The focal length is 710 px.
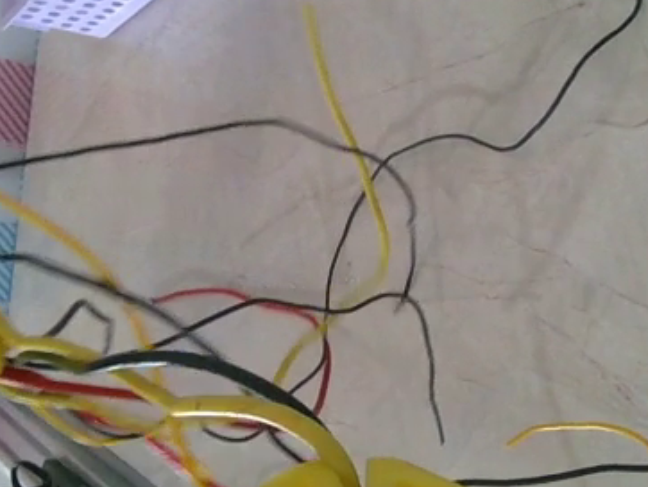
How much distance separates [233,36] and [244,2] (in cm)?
2.2

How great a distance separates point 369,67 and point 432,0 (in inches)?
1.78

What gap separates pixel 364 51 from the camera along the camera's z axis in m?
0.342

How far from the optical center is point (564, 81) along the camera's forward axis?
255 millimetres

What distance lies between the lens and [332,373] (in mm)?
345

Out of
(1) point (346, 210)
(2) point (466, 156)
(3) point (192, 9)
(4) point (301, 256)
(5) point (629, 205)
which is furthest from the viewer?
(3) point (192, 9)

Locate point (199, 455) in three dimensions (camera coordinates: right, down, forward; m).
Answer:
(-0.075, 0.129, 0.433)

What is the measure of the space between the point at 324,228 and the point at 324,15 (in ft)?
0.370

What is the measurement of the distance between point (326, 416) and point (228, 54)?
231 mm

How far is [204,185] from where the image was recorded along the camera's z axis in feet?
1.475

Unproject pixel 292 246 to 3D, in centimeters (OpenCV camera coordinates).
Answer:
(-1.6, 0.1, 37.5)

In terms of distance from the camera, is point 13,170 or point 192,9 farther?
point 13,170

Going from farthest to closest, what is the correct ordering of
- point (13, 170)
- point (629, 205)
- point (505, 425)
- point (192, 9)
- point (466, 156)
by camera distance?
point (13, 170), point (192, 9), point (466, 156), point (505, 425), point (629, 205)

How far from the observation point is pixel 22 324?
702 mm

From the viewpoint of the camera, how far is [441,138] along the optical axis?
11.82 inches

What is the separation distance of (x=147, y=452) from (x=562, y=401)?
0.327 m

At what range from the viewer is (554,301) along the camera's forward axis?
0.833 feet

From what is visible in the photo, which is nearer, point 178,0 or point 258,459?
point 258,459

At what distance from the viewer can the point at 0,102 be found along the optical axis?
0.763m

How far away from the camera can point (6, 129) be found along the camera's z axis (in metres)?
0.770

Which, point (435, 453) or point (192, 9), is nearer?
point (435, 453)

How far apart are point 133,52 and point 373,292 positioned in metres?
0.327

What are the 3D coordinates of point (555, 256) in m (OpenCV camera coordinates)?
(0.085, 0.005, 0.254)
